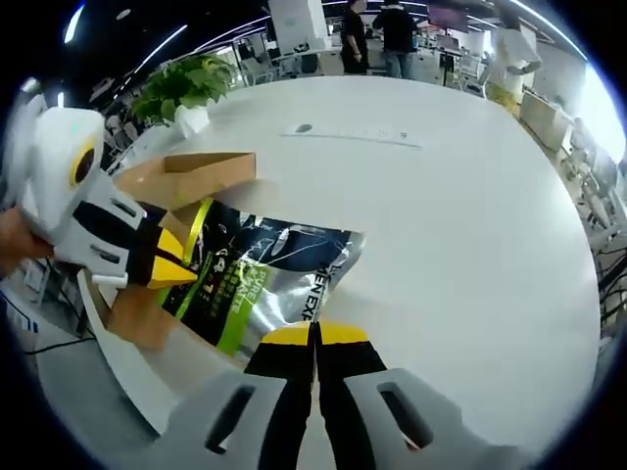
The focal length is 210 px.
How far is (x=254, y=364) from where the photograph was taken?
0.216 ft

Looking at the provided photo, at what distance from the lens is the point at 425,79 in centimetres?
184.7

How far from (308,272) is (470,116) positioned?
0.634 m

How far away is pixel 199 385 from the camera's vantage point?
0.148m

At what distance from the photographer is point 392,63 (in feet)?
5.637

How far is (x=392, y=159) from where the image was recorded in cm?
30.6

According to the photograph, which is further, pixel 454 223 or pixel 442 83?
pixel 442 83

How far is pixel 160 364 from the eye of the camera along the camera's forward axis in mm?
161

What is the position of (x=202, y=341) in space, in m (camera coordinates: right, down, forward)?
(-0.124, 0.122, 0.181)

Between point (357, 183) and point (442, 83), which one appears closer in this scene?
point (357, 183)

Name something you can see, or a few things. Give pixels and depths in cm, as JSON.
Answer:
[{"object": "green potted plant", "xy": [186, 83], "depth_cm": 41.5}, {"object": "pouch", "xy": [260, 274], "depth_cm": 15.2}, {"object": "shoe box", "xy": [191, 176], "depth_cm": 18.9}]

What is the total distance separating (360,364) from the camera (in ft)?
0.216

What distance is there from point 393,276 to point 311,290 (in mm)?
99

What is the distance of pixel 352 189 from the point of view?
277 millimetres

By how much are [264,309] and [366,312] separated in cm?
9.7

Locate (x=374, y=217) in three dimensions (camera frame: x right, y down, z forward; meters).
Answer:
(0.073, -0.016, 0.242)

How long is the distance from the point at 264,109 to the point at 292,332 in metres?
0.666

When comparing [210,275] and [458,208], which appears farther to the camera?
[458,208]
